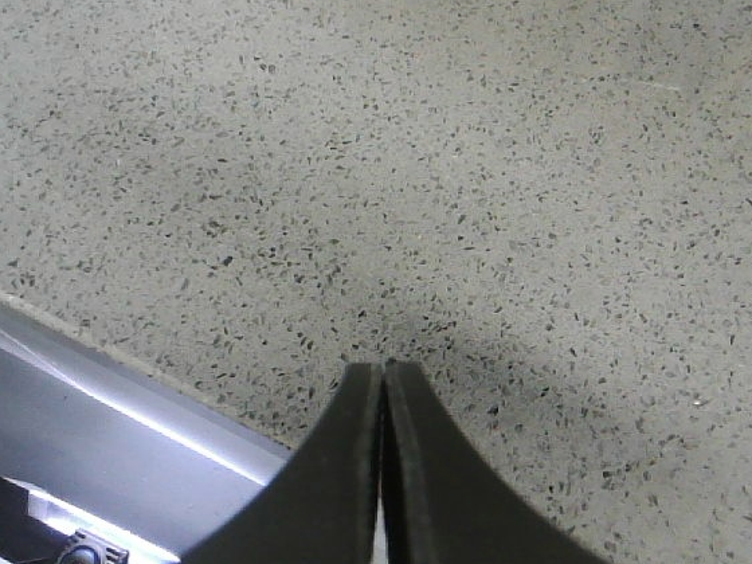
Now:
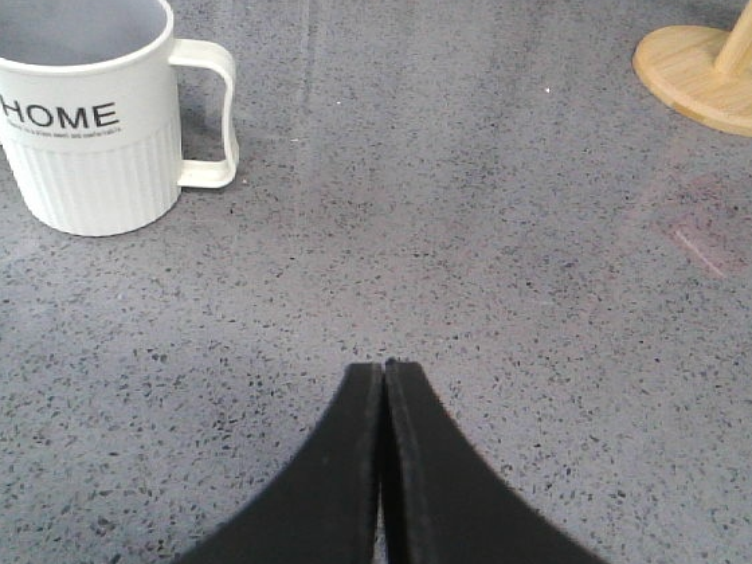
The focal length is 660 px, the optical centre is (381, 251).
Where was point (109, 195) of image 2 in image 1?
out of view
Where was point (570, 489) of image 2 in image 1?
[713, 251]
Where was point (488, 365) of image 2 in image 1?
[635, 113]
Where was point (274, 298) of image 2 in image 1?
[393, 16]
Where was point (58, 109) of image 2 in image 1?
out of view
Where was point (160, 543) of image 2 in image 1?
[272, 251]
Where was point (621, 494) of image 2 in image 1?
out of view
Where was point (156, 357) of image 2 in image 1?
[263, 68]
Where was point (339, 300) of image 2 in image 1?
[467, 24]
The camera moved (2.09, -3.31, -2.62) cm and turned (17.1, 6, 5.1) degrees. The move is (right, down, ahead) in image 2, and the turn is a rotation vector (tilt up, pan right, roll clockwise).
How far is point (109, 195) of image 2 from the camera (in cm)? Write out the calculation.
Same point in image 1: out of view, so can't triangulate
Estimated depth ≈ 30.3 cm
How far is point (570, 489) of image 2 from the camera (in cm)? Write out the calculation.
Same point in image 1: (713, 251)
Lens distortion: small
With the camera's turn undone = (713, 251) rotated by (-17.1, -6, -5.1) degrees = (648, 422)
Shift in x = 648 − 570 = 78 px
Pixels from centre = 648 − 381 = 267 px
Depth = (focal length × move right − pixels from centre × move ahead) / shift = (660 × 2.09 − 267 × (-2.62)) / 78 = (1379.4 − (-699.54)) / 78 = 2078.94 / 78 = 26.7 cm
